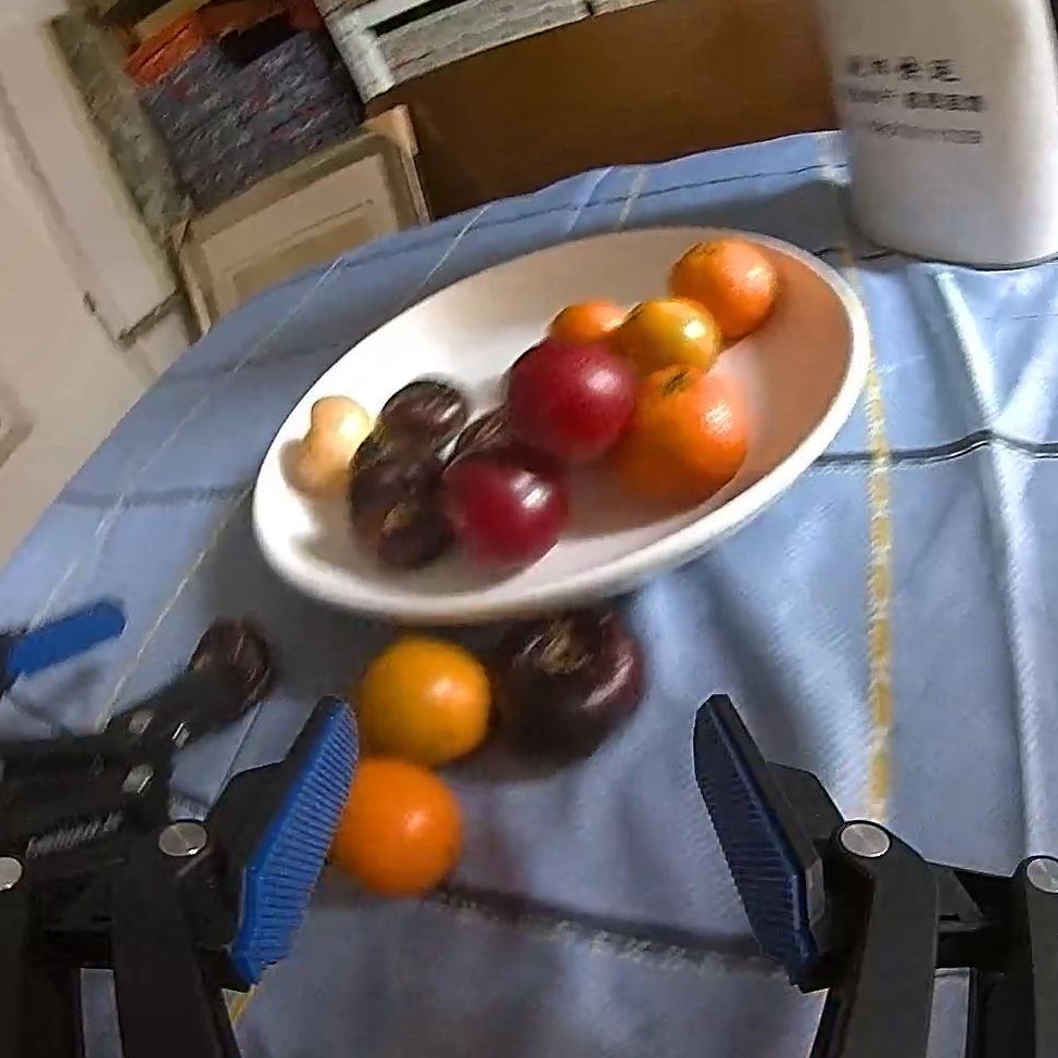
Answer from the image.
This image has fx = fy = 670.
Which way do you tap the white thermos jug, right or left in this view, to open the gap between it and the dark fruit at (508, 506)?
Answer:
Right.
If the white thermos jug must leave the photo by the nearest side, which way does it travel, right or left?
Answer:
Right.
